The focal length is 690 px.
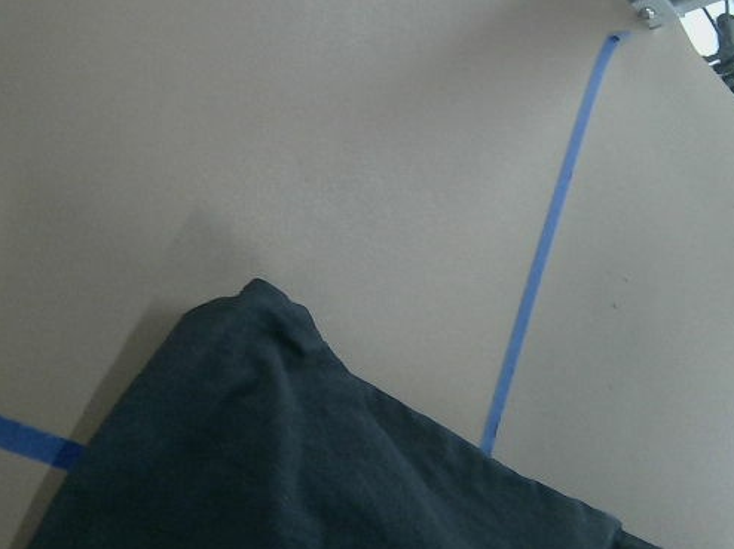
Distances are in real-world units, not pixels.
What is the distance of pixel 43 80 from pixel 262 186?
94 mm

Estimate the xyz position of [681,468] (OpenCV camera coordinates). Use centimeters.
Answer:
(21.3, 13.2, 47.5)

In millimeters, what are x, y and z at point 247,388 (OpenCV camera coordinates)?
(-49, 46, 280)

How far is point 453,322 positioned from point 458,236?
0.045m

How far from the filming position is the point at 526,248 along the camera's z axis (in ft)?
1.296

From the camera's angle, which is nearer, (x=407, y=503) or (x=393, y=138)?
(x=407, y=503)

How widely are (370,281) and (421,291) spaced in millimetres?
32

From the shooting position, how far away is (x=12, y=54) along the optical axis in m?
0.245

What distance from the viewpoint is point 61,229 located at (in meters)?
0.252

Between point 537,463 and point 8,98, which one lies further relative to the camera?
point 537,463

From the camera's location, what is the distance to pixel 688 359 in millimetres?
486

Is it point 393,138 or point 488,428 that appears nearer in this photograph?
point 393,138

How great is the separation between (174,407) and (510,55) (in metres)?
0.268

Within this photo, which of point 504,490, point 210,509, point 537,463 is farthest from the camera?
point 537,463

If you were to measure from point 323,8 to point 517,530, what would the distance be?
279mm

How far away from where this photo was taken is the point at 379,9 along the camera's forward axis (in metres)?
0.341

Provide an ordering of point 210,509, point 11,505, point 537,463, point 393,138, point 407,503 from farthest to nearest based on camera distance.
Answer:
point 537,463
point 393,138
point 407,503
point 210,509
point 11,505

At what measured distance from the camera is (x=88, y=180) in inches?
10.17

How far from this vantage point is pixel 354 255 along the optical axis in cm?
32.7

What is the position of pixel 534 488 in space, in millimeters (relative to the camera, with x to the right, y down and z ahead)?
(91, 117, 379)

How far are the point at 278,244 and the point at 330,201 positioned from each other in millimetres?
34

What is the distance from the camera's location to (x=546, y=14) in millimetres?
412

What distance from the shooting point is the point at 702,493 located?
0.489 metres
